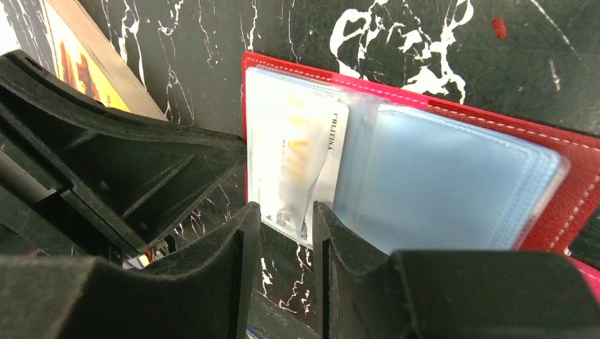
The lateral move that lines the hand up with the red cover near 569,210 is 9.6 cm to the right.
